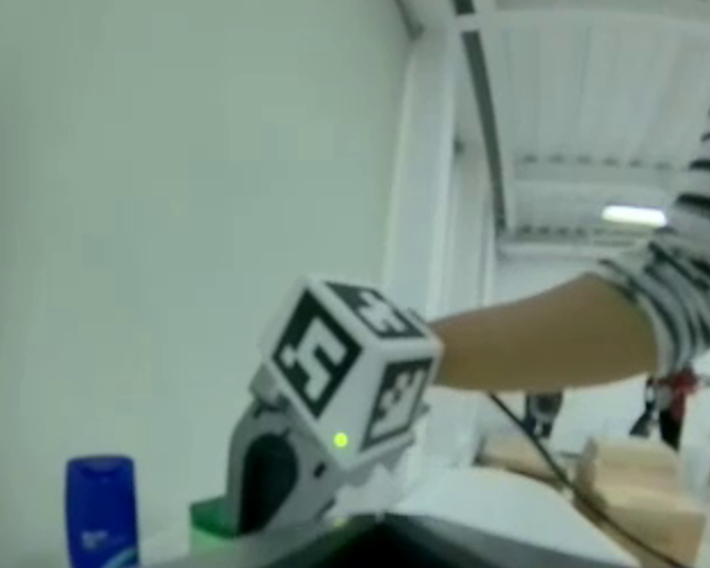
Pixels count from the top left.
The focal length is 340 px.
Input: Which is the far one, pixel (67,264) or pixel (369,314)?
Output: Pixel (67,264) is farther.
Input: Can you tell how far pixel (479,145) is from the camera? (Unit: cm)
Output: 236 centimeters from the camera.
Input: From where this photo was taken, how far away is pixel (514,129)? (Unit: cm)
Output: Estimated at 256 centimeters.
